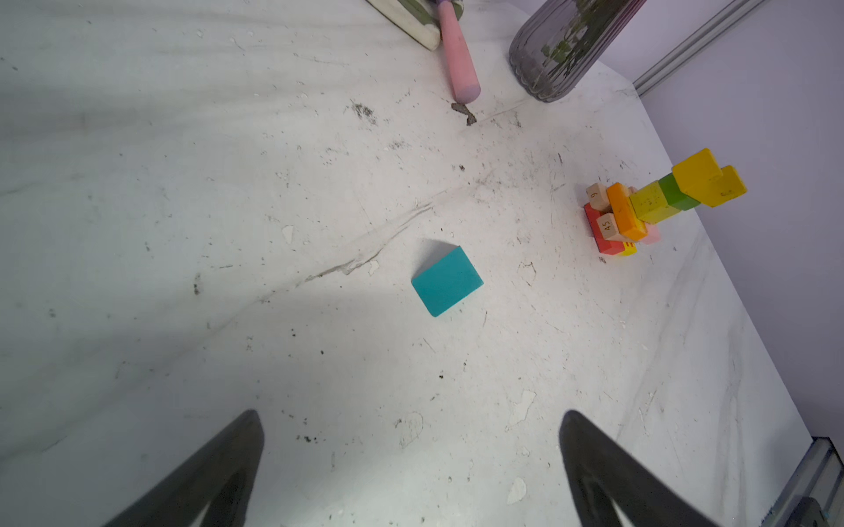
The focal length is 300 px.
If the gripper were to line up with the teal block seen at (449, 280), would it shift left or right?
Should be right.
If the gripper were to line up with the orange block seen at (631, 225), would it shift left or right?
Should be right.
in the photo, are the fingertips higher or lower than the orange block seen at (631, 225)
In the photo, the fingertips appear lower than the orange block seen at (631, 225).
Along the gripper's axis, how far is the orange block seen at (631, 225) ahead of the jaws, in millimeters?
Close to 233 mm.
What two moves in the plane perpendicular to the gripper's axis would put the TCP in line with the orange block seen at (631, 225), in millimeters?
It's 234 mm right and 24 mm down.
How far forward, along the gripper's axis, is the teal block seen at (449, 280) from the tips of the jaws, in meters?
About 0.112 m along the axis.
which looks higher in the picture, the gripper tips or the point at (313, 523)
In the picture, the gripper tips appear higher than the point at (313, 523).
